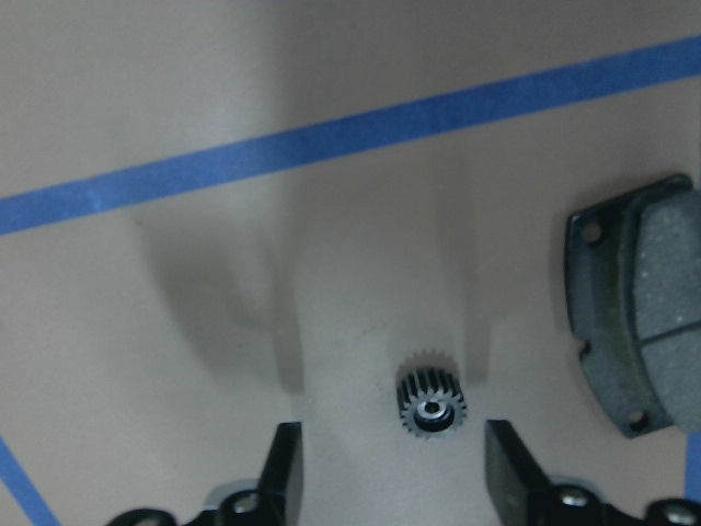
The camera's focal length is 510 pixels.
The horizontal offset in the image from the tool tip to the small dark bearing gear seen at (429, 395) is 0.5 in to the right.
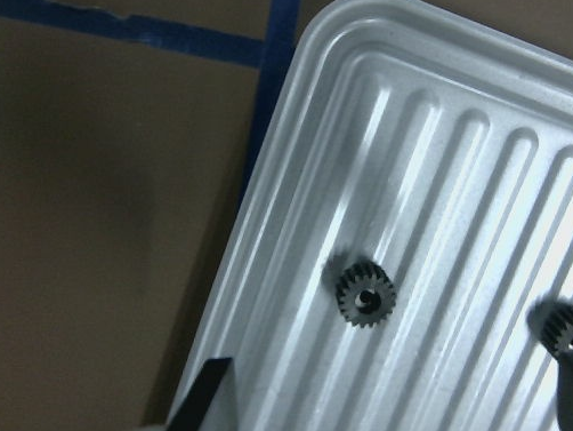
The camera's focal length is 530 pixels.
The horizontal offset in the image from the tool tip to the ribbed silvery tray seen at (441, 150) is 0.8 in to the right.
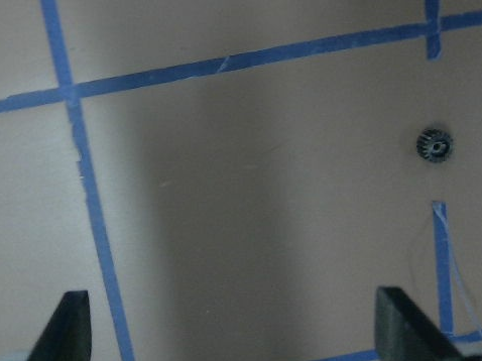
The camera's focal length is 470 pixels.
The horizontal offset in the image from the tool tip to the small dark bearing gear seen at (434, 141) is 5.6 in to the right.
